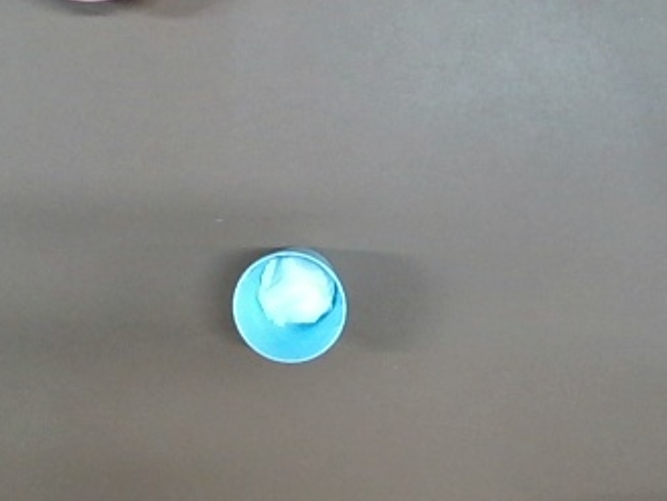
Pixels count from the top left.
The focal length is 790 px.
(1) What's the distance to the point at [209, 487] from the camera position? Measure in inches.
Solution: 25.4
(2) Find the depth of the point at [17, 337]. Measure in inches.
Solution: 24.8
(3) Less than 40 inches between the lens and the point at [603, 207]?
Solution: Yes
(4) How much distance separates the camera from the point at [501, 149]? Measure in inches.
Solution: 23.0
